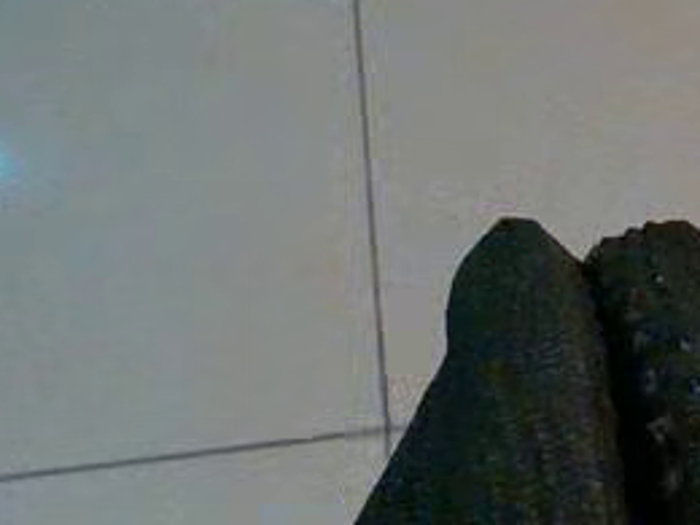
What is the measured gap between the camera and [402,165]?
2.356 ft

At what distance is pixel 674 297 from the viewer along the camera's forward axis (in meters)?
0.08

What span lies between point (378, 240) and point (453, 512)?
64.5 centimetres

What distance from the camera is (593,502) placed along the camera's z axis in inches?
2.39

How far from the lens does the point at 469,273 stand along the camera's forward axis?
0.08 meters

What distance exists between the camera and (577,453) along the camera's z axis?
0.207 feet

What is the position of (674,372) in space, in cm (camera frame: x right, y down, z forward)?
(2.1, 0.7, 6.9)

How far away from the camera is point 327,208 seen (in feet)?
2.38

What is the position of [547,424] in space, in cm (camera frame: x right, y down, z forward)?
(1.2, 1.0, 6.5)

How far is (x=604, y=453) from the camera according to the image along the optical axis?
0.210ft

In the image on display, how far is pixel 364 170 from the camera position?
726 mm

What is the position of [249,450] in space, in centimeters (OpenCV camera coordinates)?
(-6.0, 11.6, 69.1)

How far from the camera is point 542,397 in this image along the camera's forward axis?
2.62 inches
